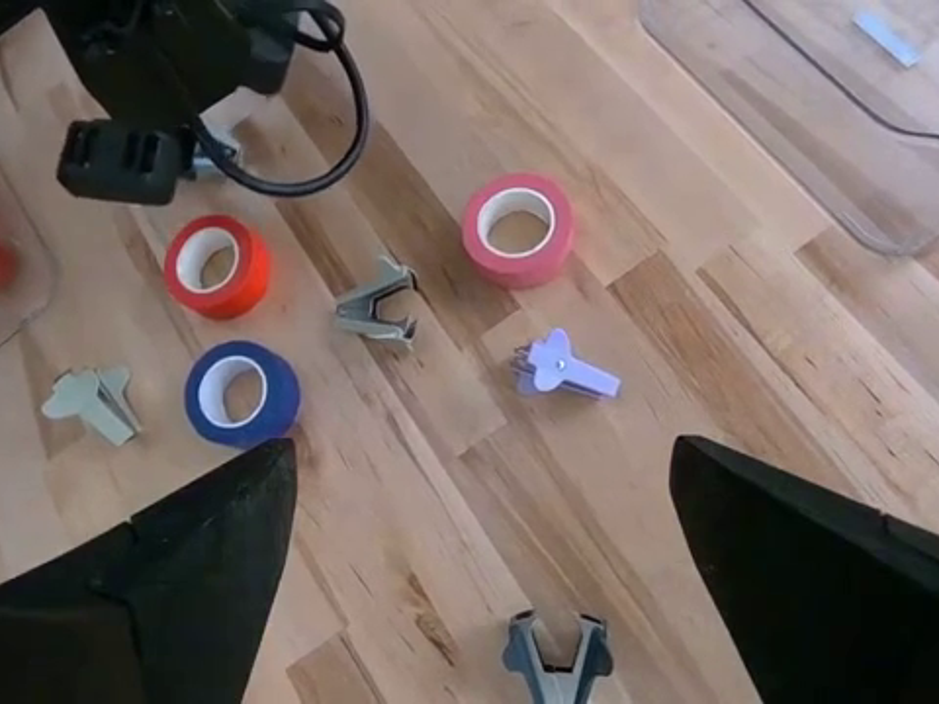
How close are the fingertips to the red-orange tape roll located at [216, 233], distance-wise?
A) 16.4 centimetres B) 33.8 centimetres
B
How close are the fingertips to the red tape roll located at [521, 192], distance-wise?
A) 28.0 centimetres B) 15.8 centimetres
A
